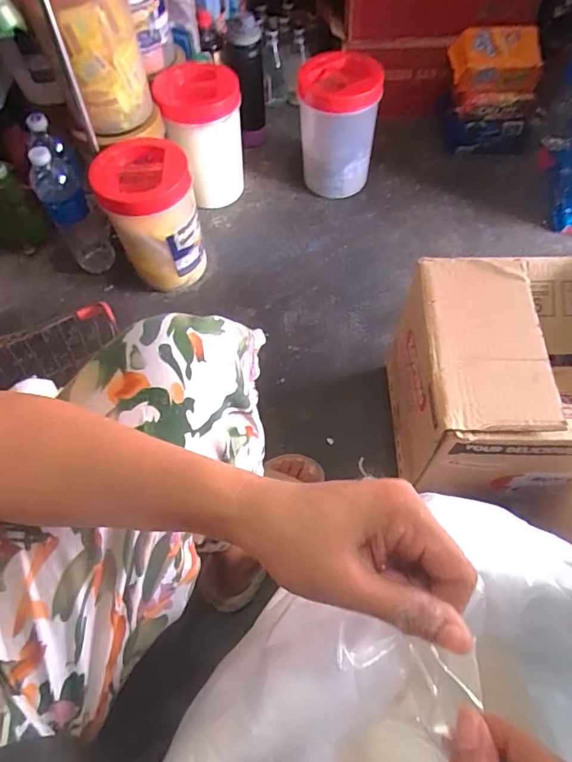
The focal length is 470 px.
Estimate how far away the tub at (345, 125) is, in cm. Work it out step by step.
Opposite edges: (340, 50), (340, 199)
Physical span ≈ 32.5 cm
Span in pixels = 199 − 50 = 149 px
Depth = focal length × physical span / span in pixels = 470 × 32.5 / 149 = 102.5 cm
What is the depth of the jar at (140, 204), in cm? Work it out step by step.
Opposite edges: (132, 138), (167, 291)
Physical span ≈ 29.6 cm
Span in pixels = √((167 − 132)² + (291 − 138)²) = 157 px
Depth = focal length × physical span / span in pixels = 470 × 29.6 / 157 = 88.6 cm
